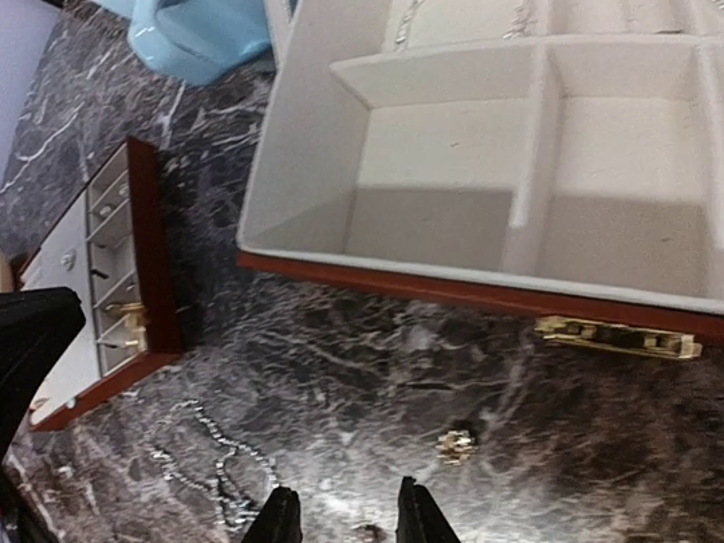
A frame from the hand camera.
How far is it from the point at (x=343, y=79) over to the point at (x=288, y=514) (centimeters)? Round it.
About 15 centimeters
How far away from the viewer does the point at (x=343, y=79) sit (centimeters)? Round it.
About 17 centimeters
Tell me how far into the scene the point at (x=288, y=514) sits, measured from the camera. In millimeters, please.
About 82 millimeters
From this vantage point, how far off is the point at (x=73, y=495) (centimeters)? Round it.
About 30 centimeters
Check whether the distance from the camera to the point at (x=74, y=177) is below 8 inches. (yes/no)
No
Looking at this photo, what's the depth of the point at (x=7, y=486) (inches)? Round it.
About 15 inches
